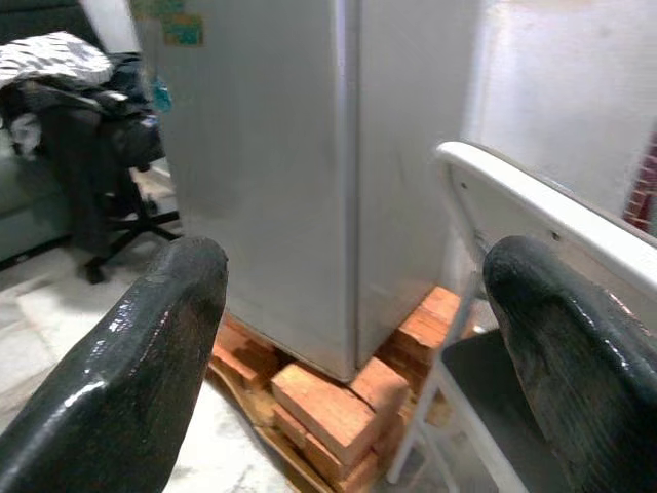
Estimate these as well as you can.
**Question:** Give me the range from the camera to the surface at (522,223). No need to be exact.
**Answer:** 336 mm.

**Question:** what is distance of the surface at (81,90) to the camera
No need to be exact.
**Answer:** 1185 mm.

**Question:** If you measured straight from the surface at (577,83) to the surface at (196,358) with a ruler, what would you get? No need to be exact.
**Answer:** 809 mm.

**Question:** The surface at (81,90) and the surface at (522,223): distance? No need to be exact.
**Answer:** 1279 mm.

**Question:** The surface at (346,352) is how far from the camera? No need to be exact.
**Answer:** 729 mm.

